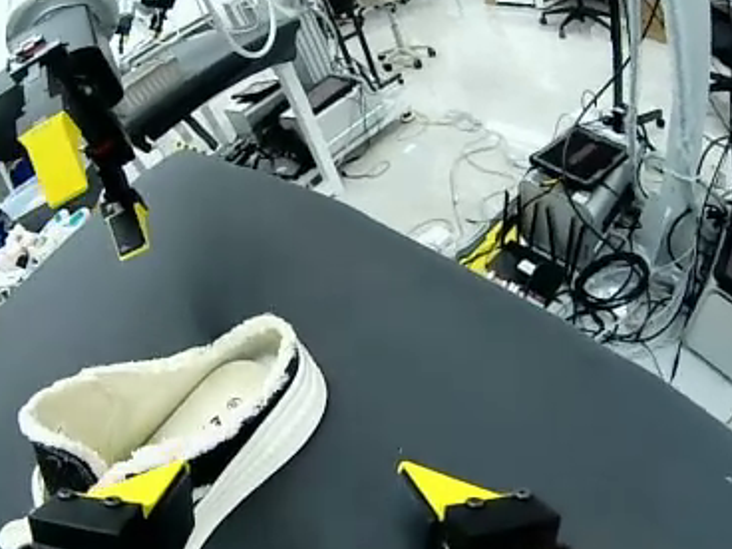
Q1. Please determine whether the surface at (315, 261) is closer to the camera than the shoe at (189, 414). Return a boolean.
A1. false

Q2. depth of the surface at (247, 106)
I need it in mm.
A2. 2000 millimeters

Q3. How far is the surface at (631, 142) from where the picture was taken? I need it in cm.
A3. 92.3 centimeters

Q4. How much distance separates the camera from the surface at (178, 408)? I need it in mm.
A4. 246 millimeters

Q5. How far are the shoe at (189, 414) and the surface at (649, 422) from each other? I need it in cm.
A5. 28.2 centimeters

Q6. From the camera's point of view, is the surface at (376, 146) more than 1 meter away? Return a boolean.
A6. true

